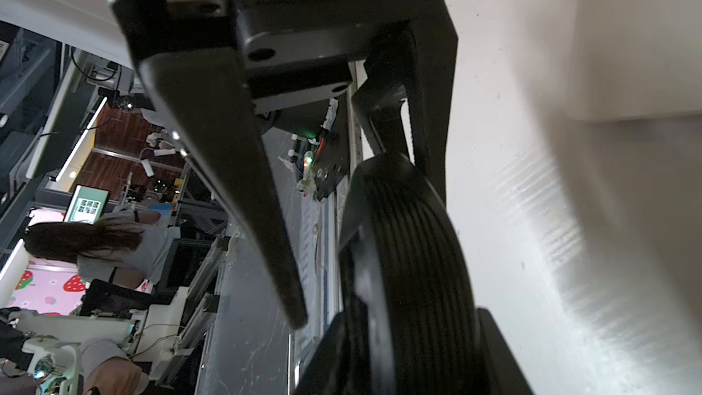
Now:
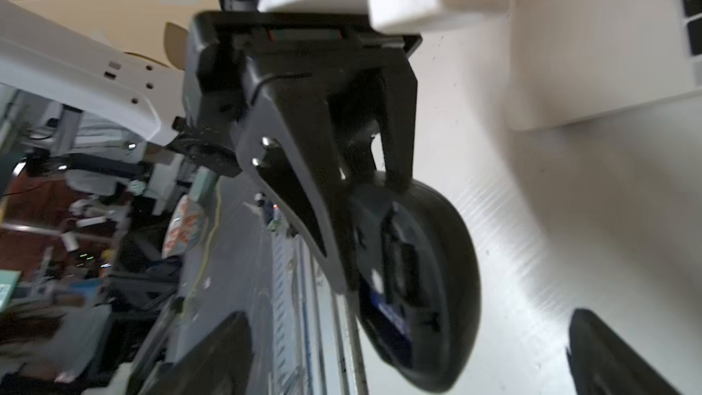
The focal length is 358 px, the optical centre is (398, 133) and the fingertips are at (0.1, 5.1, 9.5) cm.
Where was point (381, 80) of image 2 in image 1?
[410, 36]
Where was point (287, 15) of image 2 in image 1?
out of view
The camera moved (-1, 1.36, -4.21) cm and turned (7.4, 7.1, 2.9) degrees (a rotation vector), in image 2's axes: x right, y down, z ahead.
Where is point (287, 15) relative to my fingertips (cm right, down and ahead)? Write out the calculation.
Same point in image 1: out of view, so can't triangulate
Depth by eye ≈ 14.6 cm
Right of the camera ≈ -4.6 cm
Down from the camera ≈ -4.5 cm
From the fingertips = (right, down, depth) - fingertips = (-4.6, -4.5, 14.6) - (0.1, 5.1, 9.5) = (-4.7, -9.6, 5.1) cm
Between the fingers? no
